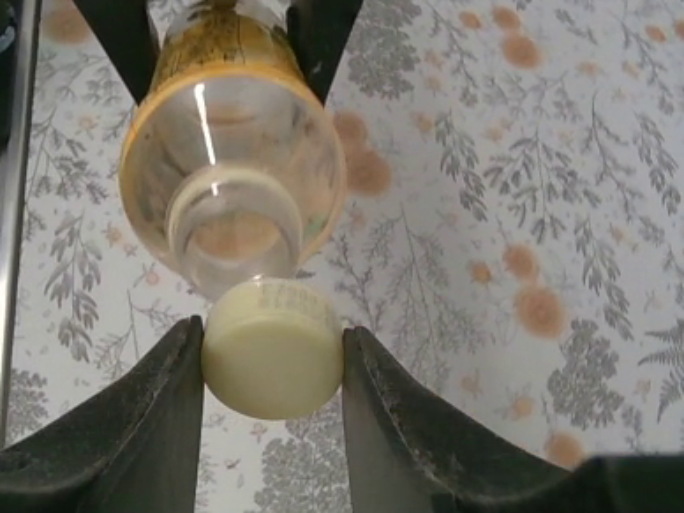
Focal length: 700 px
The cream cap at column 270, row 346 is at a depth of 13.8 centimetres.
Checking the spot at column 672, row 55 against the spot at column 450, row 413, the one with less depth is the spot at column 450, row 413.
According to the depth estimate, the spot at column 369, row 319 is 50.2 centimetres from the camera.
